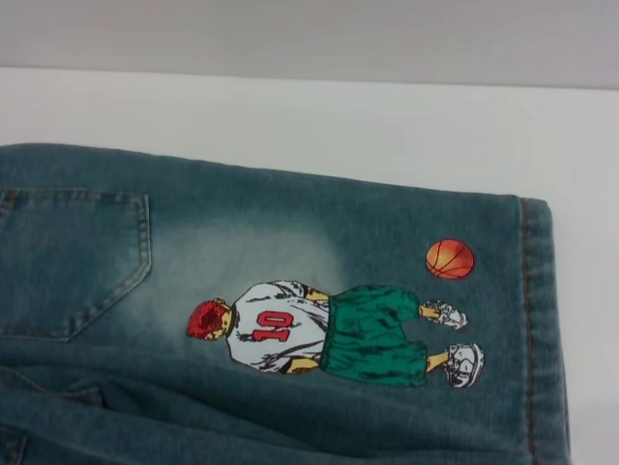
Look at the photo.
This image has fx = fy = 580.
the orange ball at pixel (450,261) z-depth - 34.3cm
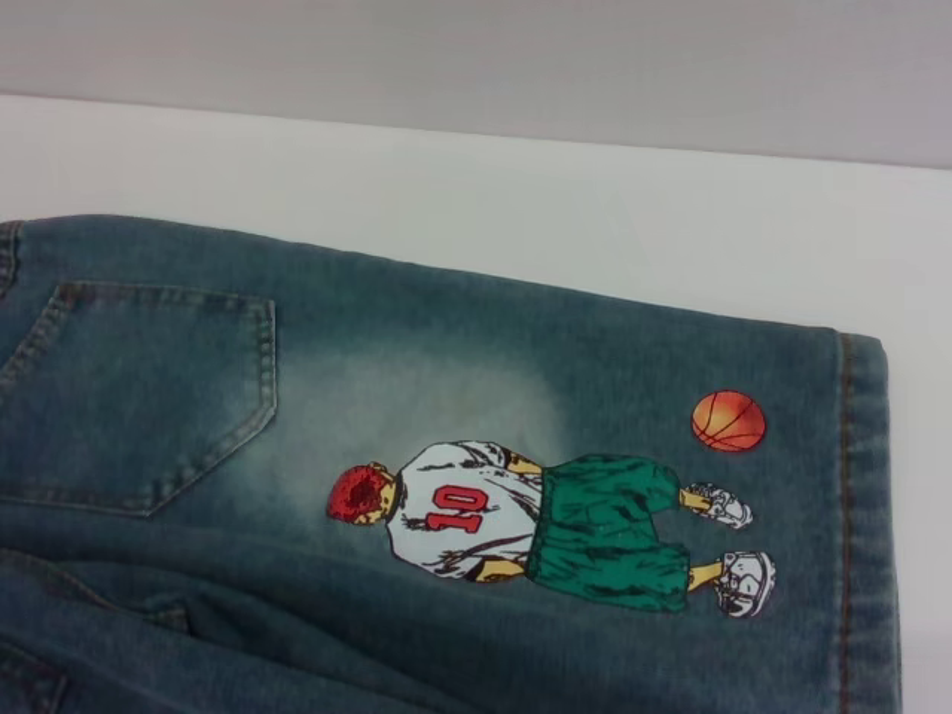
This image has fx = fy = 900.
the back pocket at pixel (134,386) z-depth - 39.7cm
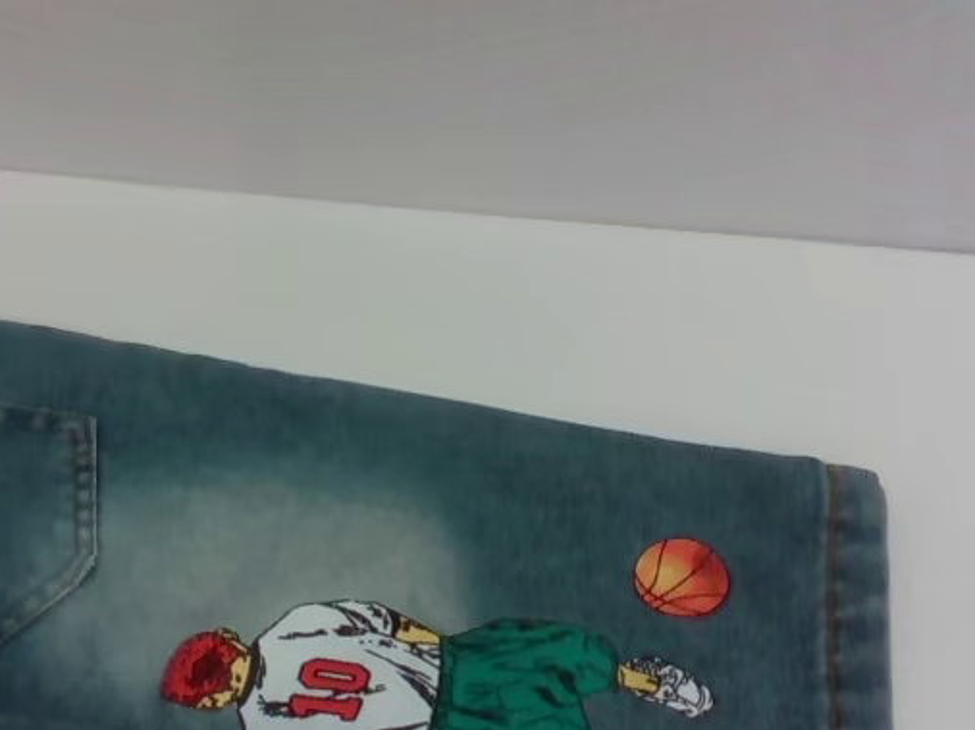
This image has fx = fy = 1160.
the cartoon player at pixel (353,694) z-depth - 34.0cm
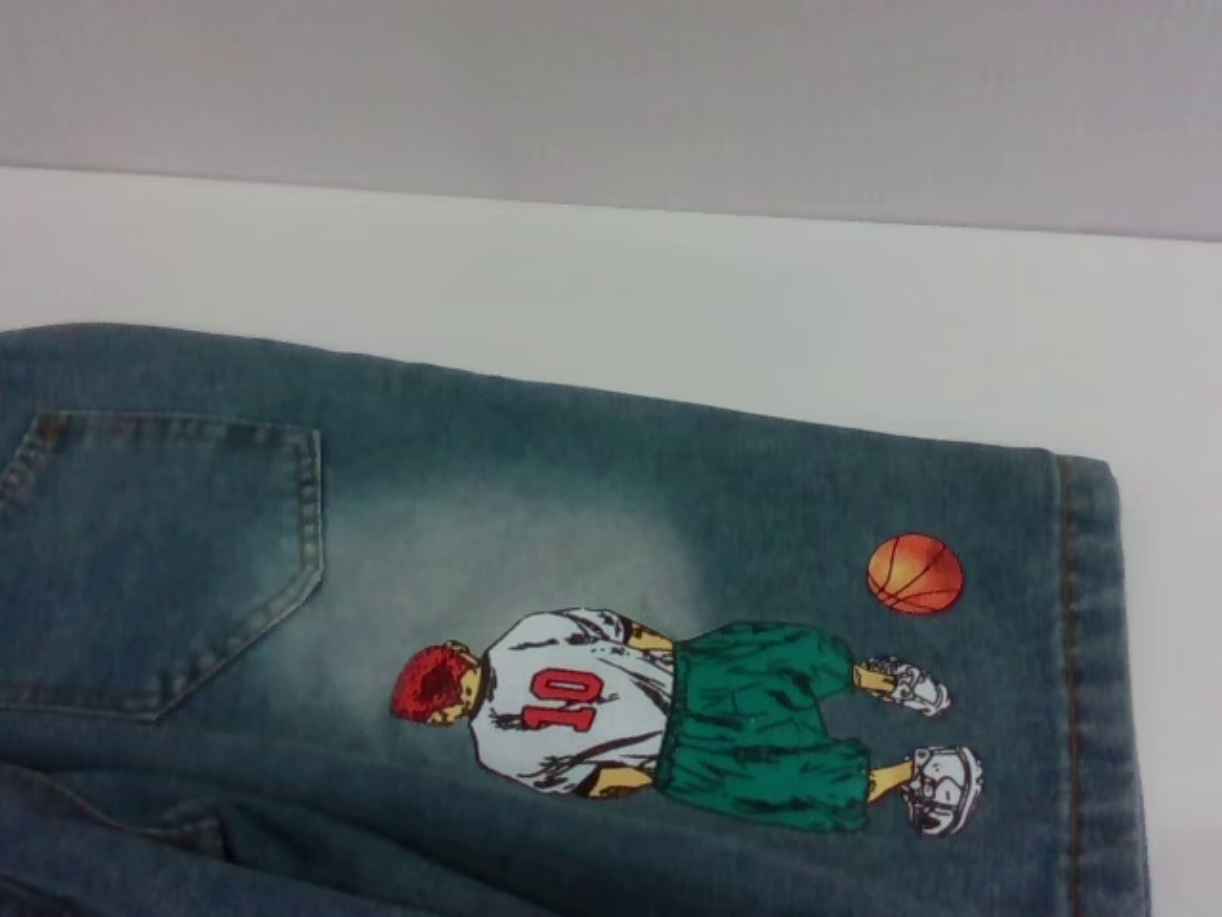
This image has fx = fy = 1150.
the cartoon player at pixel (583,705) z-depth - 33.2cm
